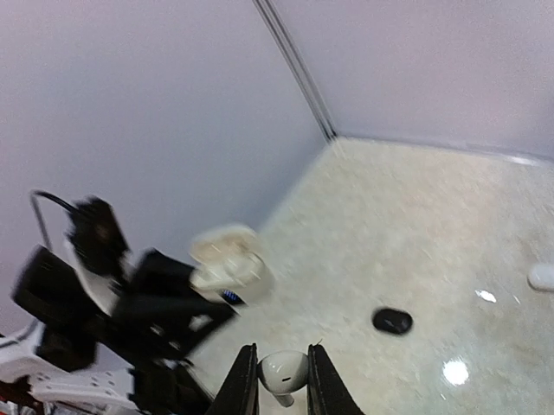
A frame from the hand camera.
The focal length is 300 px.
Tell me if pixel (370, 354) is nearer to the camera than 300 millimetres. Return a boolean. False
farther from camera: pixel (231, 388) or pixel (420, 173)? Of the two, pixel (231, 388) and pixel (420, 173), the farther is pixel (420, 173).
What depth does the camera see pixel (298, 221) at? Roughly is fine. The camera sees pixel (298, 221) at a depth of 680 millimetres.
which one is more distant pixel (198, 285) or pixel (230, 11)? Comparing pixel (198, 285) with pixel (230, 11), the object at greater depth is pixel (230, 11).
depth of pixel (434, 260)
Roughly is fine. The camera is separated from pixel (434, 260) by 453 millimetres.
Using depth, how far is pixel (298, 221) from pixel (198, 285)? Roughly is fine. As the crow flies, pixel (298, 221) to pixel (198, 285) is 506 millimetres.
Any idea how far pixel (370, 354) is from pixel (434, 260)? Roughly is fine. Pixel (434, 260) lies at a distance from pixel (370, 354) of about 190 millimetres.
